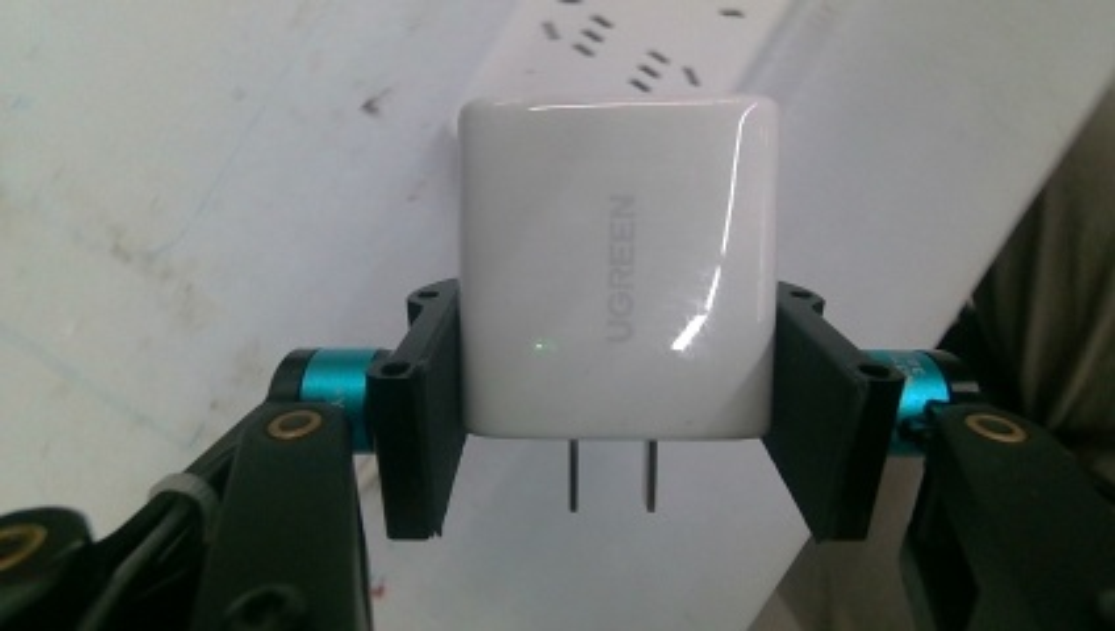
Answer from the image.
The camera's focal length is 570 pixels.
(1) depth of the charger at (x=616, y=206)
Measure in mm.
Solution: From where the picture was taken, the charger at (x=616, y=206) is about 89 mm away.
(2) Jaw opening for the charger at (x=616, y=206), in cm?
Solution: Measured across, the charger at (x=616, y=206) comes to 4.9 cm.
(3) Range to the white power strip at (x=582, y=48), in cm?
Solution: The depth of the white power strip at (x=582, y=48) is 21.4 cm.
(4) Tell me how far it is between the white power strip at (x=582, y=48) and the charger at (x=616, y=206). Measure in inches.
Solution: The actual distance between the white power strip at (x=582, y=48) and the charger at (x=616, y=206) is close to 5.9 in.
